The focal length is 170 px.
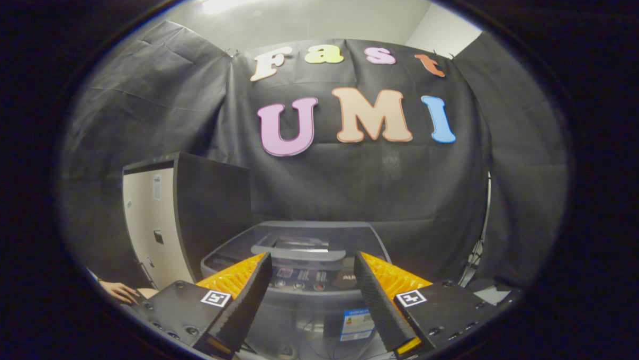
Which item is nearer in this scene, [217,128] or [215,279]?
[215,279]

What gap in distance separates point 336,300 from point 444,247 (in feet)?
2.398

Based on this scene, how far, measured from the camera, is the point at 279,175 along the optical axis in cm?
72.9

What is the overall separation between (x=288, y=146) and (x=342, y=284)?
24.85 inches

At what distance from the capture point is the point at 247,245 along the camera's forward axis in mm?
344

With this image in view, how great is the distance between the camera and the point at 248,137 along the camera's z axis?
0.764 meters

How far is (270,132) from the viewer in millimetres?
740

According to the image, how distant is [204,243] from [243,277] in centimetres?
29.0

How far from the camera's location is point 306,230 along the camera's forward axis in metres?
0.445

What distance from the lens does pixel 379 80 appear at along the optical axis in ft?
2.211

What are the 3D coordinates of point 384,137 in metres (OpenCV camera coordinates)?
(0.262, -0.202, 0.654)

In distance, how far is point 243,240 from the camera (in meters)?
0.371

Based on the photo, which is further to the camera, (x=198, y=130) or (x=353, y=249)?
(x=198, y=130)

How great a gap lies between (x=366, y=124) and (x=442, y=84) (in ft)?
2.030

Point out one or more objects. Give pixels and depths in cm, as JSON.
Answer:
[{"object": "top-loading washing machine", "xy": [298, 264], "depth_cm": 27.9}, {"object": "cabinet", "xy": [182, 217], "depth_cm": 24.2}]

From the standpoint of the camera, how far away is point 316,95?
0.698 metres

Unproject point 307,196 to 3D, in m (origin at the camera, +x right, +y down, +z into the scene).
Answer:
(-0.050, 0.077, 0.705)

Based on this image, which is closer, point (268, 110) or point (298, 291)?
point (298, 291)
